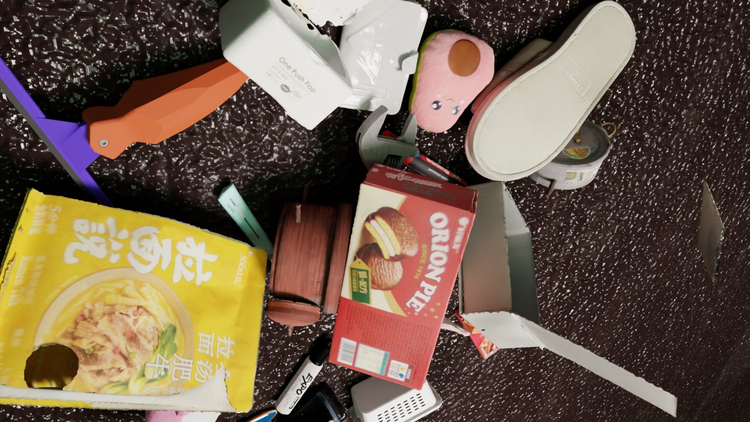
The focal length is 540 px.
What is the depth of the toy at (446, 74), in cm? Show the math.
Edge pixels: (444, 29), (444, 132)
Real span across the view ≈ 10.9 cm
Span in the image = 132 - 29 = 103 px
Depth = focal length · real span / span in the image = 540 · 10.9 / 103 = 57.1 cm
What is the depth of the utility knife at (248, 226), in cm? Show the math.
Edge pixels: (223, 188), (271, 259)
Real span across the view ≈ 9.4 cm
Span in the image = √((271 - 223)² + (259 - 188)²) = 86 px
Depth = focal length · real span / span in the image = 540 · 9.4 / 86 = 59.0 cm
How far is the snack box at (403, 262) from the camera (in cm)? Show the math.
Edge pixels: (424, 176), (370, 375)
Real span across the view ≈ 22.2 cm
Span in the image = √((424 - 370)² + (375 - 176)²) = 206 px
Depth = focal length · real span / span in the image = 540 · 22.2 / 206 = 58.2 cm
